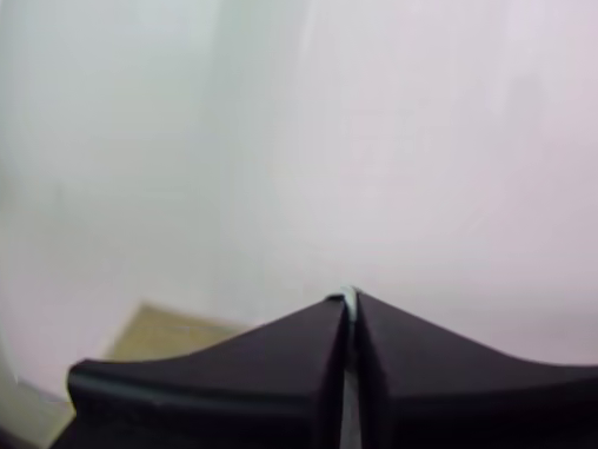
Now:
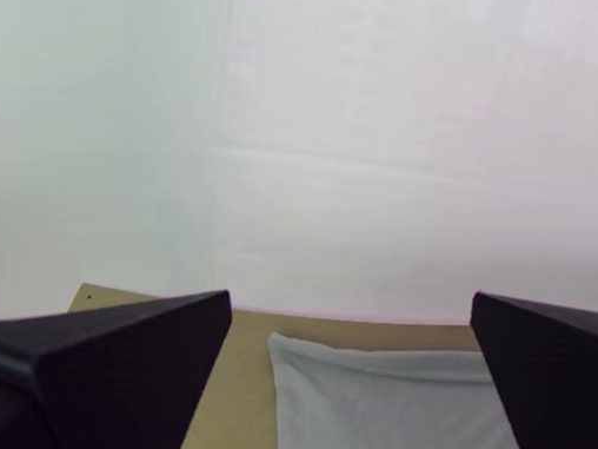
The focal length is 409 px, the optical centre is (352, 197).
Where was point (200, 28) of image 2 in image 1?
[279, 103]
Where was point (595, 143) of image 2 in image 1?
[582, 204]
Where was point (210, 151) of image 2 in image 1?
[277, 198]
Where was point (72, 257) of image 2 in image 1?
[141, 278]
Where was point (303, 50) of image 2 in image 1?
[354, 126]
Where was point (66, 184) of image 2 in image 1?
[149, 213]
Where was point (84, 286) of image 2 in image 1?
[143, 304]
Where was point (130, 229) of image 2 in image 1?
[199, 257]
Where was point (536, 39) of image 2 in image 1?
[529, 120]
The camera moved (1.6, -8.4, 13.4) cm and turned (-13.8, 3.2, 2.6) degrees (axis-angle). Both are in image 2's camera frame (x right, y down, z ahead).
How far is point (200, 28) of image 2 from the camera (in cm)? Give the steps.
Match in image 1: (279, 103)
Lens distortion: too large to triangulate
Estimated depth ≈ 39.1 cm
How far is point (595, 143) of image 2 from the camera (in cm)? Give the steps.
Match in image 1: (582, 204)
Lens distortion: too large to triangulate
Estimated depth ≈ 53.3 cm
